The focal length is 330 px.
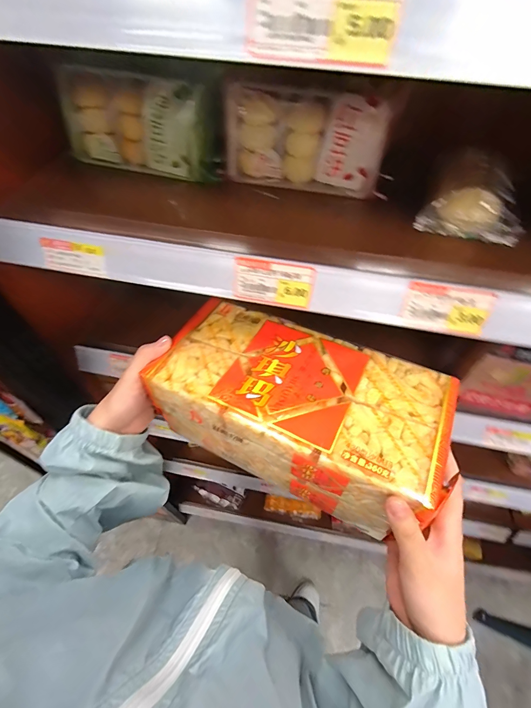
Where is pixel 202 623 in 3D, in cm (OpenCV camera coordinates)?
(-5.1, 21.8, 27.0)

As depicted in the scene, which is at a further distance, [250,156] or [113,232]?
[250,156]

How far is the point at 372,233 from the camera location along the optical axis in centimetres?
35.6

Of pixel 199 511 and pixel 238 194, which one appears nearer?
pixel 238 194

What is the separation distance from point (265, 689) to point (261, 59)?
0.387 meters

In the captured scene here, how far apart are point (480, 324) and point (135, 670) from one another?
35.8 centimetres

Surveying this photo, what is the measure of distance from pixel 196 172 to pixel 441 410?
33.4 cm

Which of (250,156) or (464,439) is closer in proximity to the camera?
(250,156)

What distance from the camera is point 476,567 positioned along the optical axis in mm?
1206

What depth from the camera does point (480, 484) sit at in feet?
2.025

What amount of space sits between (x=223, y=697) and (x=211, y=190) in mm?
437

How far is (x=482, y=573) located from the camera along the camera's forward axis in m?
1.197

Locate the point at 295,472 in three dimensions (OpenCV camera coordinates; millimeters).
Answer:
(24, 96, 269)

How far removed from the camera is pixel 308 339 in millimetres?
315

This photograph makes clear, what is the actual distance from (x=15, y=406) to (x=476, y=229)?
21.46 inches

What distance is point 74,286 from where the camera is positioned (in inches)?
20.45

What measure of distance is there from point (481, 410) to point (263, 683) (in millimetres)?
374

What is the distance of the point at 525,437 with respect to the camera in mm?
427

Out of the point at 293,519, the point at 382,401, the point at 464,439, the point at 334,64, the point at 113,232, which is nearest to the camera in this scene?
the point at 334,64

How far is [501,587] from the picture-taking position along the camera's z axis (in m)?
1.160

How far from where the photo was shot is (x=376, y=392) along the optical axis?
0.275 metres

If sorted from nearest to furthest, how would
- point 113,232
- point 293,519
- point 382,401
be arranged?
point 382,401, point 113,232, point 293,519

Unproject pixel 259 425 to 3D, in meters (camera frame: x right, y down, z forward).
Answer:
(-0.004, 0.055, 0.254)
